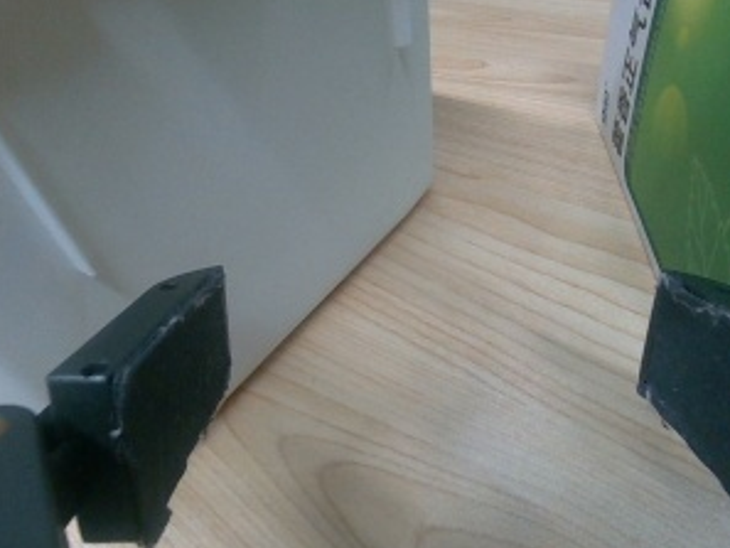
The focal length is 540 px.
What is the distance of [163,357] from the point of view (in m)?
0.070

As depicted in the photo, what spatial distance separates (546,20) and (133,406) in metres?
0.338

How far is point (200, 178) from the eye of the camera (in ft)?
0.387

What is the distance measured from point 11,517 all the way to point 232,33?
0.095 meters

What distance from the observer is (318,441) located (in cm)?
14.3

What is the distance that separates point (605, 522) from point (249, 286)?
103 millimetres

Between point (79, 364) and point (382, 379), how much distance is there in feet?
0.334

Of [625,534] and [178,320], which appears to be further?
[625,534]

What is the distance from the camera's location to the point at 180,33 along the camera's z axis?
0.102 metres

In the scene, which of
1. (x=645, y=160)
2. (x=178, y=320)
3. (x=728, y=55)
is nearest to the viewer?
(x=178, y=320)

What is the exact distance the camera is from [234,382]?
153mm

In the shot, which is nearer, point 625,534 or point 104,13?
point 104,13

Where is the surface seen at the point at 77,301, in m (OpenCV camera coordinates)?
(-0.056, 0.005, 0.105)

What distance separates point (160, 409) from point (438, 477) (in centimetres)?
8.3

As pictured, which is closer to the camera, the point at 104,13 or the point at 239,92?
the point at 104,13

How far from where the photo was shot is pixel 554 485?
4.96 inches

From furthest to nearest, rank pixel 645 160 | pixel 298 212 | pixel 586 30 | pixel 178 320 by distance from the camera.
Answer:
pixel 586 30 → pixel 645 160 → pixel 298 212 → pixel 178 320

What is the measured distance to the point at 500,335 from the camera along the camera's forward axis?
0.160m

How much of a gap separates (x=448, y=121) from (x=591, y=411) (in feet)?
0.517

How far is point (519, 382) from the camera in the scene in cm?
14.8

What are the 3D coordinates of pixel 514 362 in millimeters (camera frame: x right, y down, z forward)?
(43, 25, 152)

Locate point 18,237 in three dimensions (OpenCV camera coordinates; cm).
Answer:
(-5.9, -0.6, 9.2)

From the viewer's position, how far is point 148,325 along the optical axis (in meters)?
0.071
